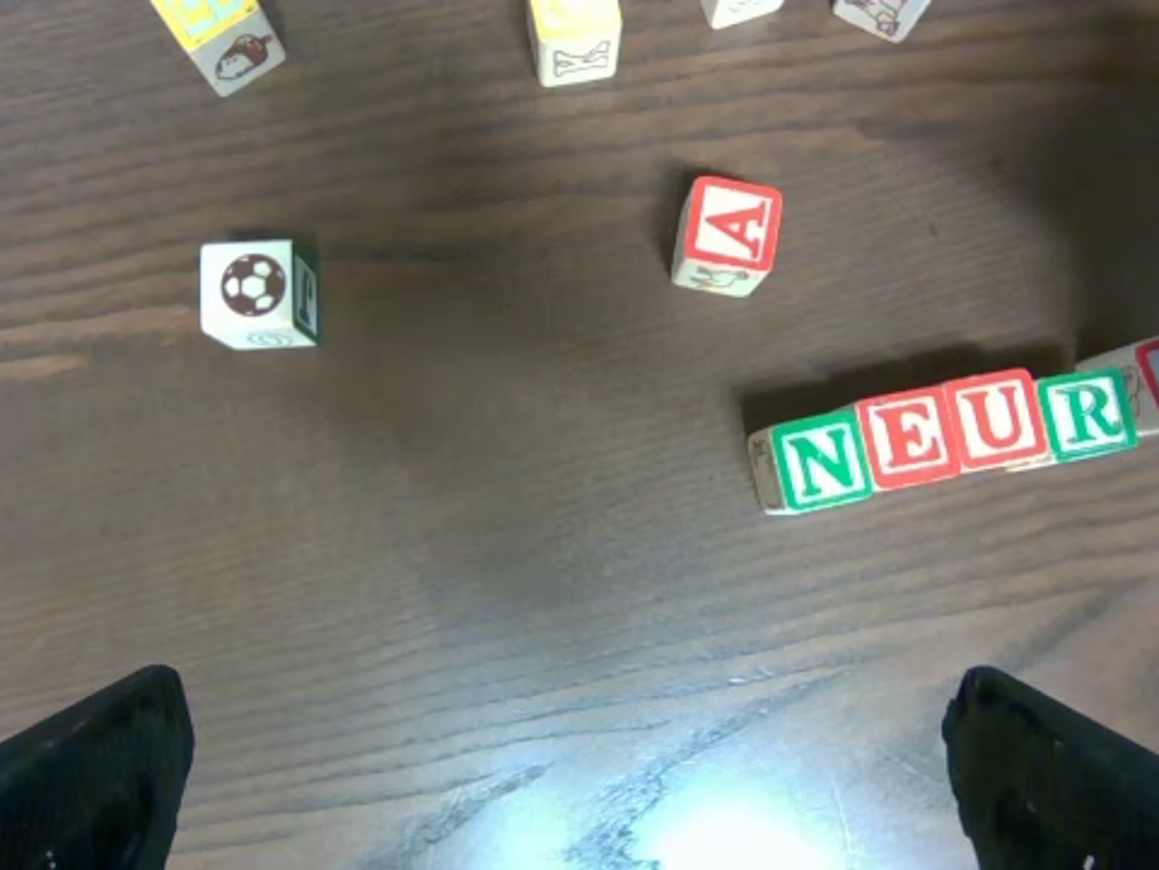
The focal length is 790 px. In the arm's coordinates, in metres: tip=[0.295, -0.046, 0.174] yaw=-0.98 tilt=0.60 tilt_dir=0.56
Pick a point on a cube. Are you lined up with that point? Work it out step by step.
Cube: at (730, 221)
Where the gripper would land if it went straight down: (545, 610)
Gap right in the picture ≈ 0.059 m
Gap up in the picture ≈ 0.129 m
Picture right, in the arm's axes = (cos(yaw), sin(yaw)) = (cos(-0.98), sin(-0.98)) = (0.557, -0.830)
Picture up, in the arm's axes = (-sin(yaw), cos(yaw)) = (0.830, 0.557)
Move = gap right × picture right + gap up × picture up = 0.059 × (0.557, -0.830) + 0.129 × (0.830, 0.557) = (0.140, 0.023) m
Goal = tip + move = (0.295, -0.046) + (0.140, 0.023) = (0.435, -0.023) m
Length of the move = √(0.140² + 0.023²) = 0.142 m
Lined up (within 0.02 m)? 0.142 ≥ 0.02, so no
